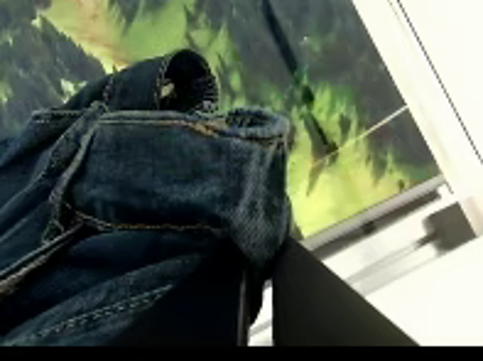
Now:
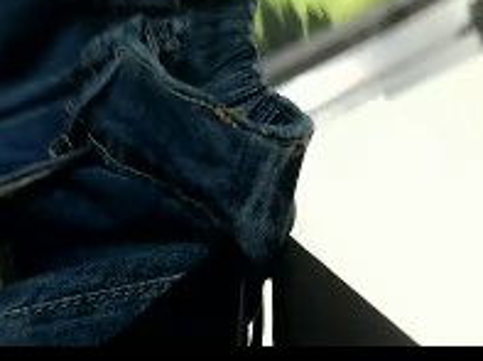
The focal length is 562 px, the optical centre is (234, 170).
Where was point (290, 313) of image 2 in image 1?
on the gripper
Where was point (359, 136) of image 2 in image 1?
hidden
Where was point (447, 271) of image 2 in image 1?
out of view
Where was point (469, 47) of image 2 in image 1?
[430, 253]
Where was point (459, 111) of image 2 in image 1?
[428, 306]
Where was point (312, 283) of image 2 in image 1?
on the gripper
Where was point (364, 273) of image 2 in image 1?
out of view
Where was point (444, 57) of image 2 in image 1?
[411, 260]
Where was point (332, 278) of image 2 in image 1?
on the gripper
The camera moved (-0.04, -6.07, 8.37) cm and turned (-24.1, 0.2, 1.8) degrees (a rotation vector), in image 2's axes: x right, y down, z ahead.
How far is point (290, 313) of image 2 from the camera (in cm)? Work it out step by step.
Same point in image 1: it moves with the camera, so can't triangulate
Estimated depth ≈ 10.2 cm
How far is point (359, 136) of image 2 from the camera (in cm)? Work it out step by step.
Same point in image 1: hidden, so can't triangulate
Estimated depth ≈ 45.3 cm
